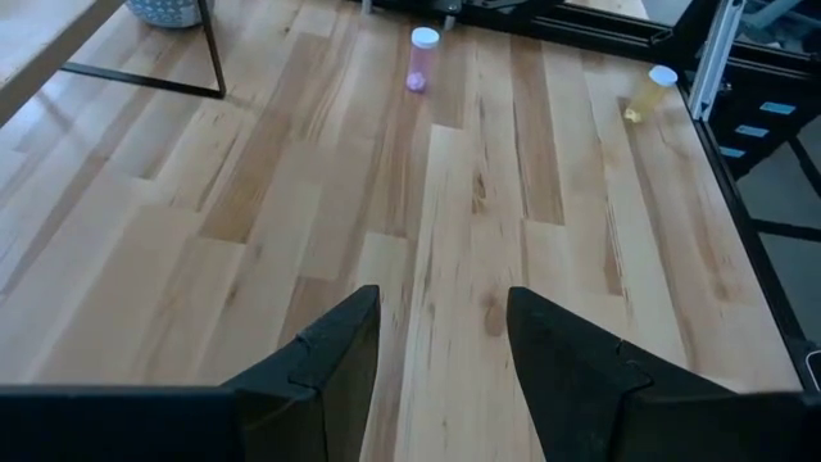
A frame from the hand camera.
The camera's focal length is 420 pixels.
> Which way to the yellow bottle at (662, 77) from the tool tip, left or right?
Right.
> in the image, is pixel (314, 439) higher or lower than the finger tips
Lower.
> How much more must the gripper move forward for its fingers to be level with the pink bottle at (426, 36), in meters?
0.35 m.
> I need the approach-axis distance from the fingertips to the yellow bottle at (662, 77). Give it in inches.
14 in.
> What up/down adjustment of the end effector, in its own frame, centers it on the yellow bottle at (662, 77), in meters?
0.06 m up.
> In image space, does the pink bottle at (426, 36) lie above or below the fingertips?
Above.
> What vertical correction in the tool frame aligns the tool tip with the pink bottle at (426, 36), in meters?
0.10 m up.
